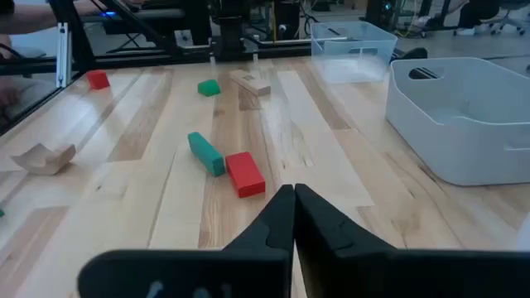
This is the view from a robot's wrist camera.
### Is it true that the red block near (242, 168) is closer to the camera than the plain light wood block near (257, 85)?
yes

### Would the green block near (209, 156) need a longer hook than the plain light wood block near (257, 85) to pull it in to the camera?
no

